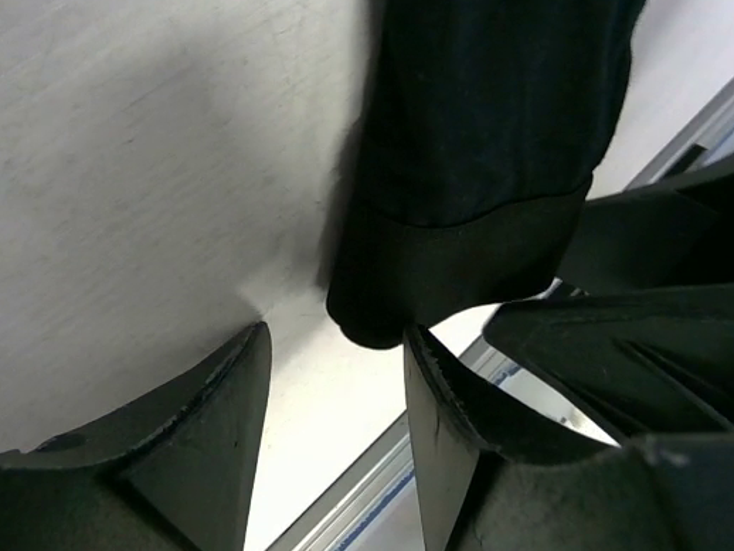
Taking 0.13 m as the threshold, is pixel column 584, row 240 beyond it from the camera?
yes

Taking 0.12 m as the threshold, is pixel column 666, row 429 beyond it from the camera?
yes

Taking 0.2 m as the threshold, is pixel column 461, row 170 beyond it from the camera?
no

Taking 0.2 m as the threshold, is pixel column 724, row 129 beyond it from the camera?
yes

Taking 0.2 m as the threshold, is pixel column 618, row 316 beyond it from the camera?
no

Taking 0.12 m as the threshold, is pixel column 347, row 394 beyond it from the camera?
yes

